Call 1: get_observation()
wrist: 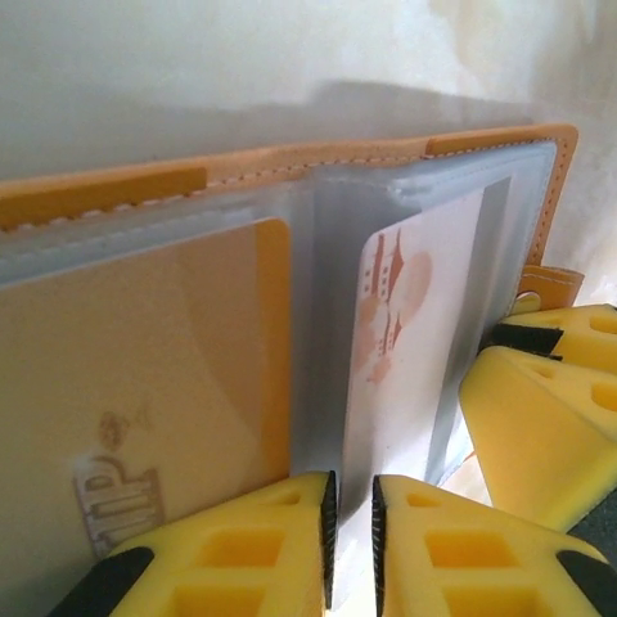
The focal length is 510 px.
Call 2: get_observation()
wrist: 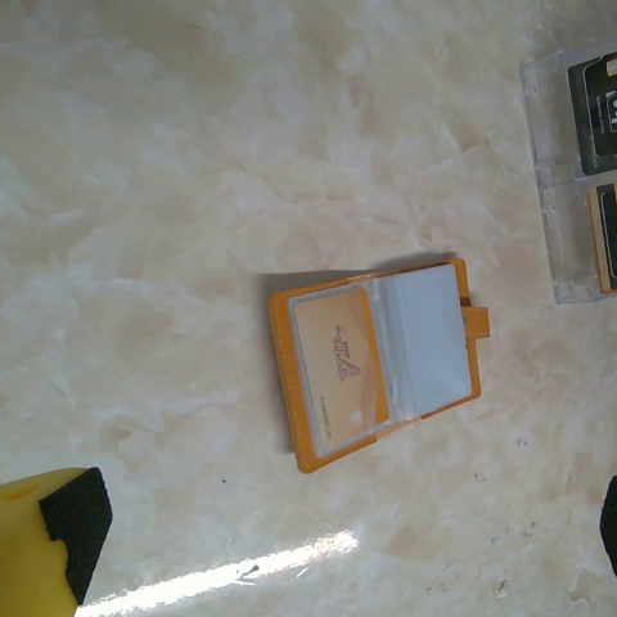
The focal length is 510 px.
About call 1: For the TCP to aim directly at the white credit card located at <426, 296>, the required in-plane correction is one centimetre right and three centimetres up.
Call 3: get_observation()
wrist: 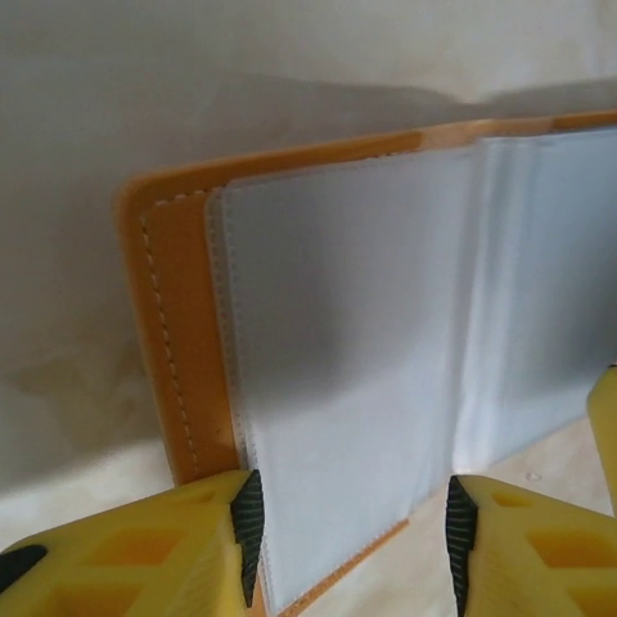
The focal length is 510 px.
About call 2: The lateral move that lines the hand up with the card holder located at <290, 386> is four centimetres left.
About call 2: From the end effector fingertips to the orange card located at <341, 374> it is twenty-one centimetres.
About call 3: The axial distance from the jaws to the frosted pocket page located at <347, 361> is two centimetres.
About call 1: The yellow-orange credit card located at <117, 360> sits five centimetres from the gripper's fingertips.
